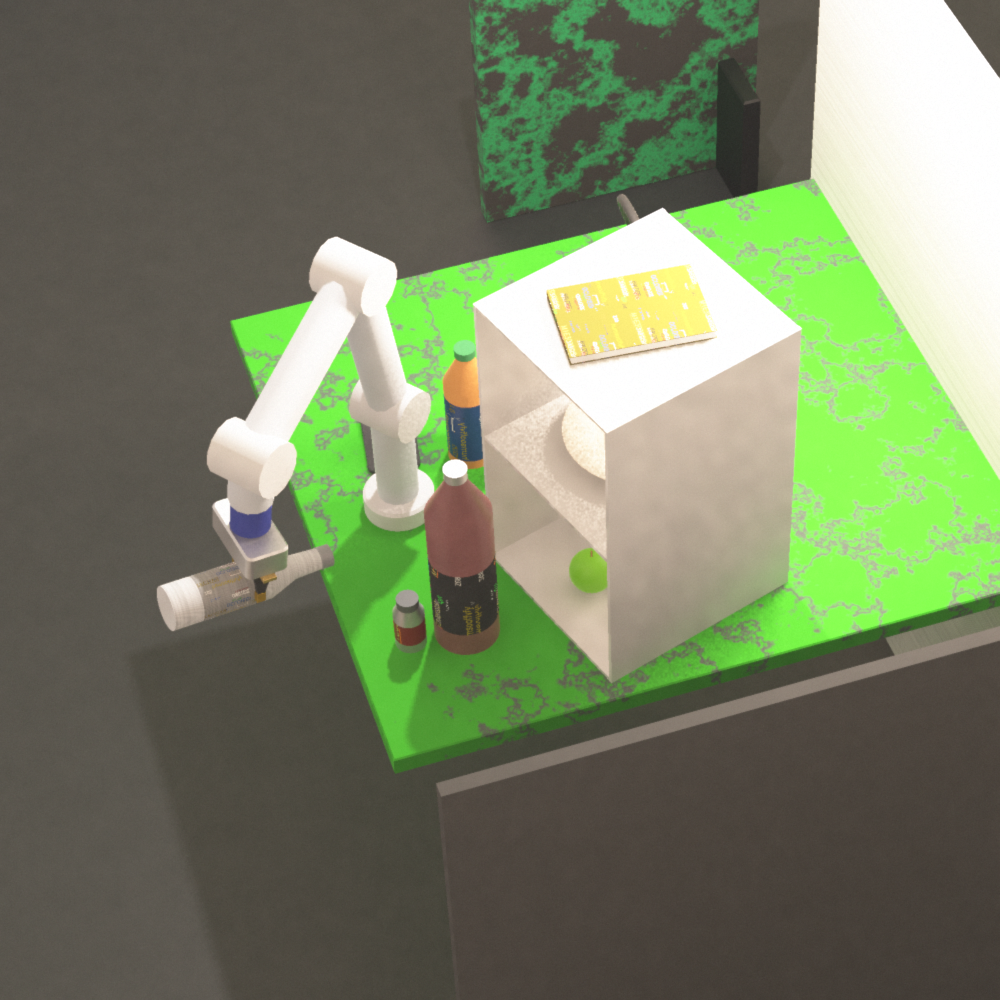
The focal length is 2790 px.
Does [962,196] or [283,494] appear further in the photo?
[283,494]

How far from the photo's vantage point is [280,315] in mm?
4161

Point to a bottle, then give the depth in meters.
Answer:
(409, 622), 3.658 meters

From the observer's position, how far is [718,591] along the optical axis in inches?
144.59

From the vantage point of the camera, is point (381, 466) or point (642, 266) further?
point (381, 466)

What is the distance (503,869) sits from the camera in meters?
3.292

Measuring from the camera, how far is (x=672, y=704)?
14.717 feet

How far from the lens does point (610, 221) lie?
5.289 meters

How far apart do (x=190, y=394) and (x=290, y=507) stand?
0.345 m

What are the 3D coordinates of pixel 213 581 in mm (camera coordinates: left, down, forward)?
(365, 104, 3560)

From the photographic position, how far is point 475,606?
11.908 feet

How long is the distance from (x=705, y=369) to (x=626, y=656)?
1.481ft

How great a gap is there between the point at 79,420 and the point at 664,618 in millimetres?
1683

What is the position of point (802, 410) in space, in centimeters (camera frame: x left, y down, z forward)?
(-43.1, -12.8, 398.1)

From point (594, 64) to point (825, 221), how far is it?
982mm

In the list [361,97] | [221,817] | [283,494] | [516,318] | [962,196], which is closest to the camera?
[516,318]

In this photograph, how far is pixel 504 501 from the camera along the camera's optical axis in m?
3.752

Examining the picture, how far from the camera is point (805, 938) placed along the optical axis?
360.8 centimetres
